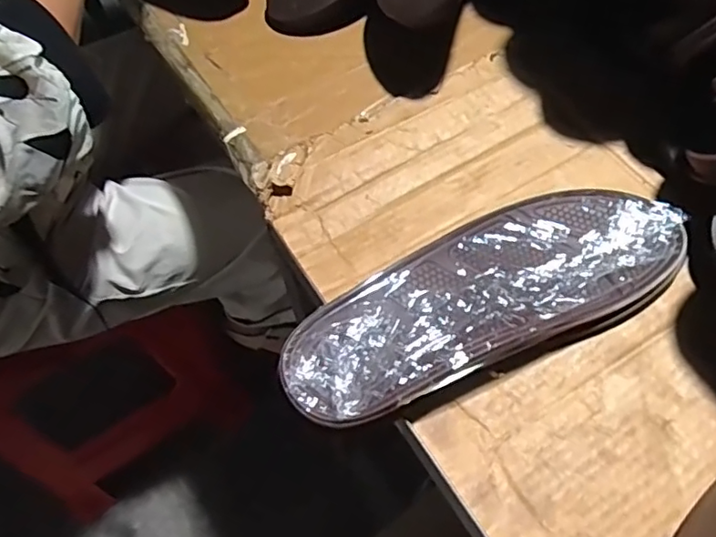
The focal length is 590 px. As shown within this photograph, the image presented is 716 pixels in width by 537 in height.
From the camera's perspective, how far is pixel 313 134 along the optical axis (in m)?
0.459

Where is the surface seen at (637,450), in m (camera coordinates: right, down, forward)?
(0.160, 0.105, 0.335)

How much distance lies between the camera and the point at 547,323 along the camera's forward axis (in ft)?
1.149

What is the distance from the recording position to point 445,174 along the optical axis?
17.64 inches

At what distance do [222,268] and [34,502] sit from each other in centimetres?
66.0

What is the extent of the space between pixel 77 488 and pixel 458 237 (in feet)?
3.011

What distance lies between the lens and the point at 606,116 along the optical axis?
0.463 metres

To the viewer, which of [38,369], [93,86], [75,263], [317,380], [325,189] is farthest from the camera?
[38,369]

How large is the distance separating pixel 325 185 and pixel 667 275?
241 millimetres

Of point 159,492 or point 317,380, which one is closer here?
point 317,380

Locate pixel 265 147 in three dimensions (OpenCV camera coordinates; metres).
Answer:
(-0.074, -0.097, 0.468)

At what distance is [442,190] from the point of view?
0.440 m

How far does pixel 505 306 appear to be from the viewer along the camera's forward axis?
1.172 feet

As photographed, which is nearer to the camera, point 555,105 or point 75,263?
point 555,105

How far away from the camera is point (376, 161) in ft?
1.469

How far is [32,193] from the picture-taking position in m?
0.451

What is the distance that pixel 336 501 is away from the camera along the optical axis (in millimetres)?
1181

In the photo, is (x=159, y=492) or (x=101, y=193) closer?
(x=101, y=193)

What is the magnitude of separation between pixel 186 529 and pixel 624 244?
0.971 metres

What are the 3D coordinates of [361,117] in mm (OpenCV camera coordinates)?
(3, -120, 467)

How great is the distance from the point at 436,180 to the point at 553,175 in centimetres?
8.9

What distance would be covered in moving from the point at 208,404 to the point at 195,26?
69.5 centimetres

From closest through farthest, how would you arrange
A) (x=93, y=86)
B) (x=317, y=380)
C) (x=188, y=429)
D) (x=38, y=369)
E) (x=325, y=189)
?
(x=317, y=380), (x=325, y=189), (x=93, y=86), (x=38, y=369), (x=188, y=429)
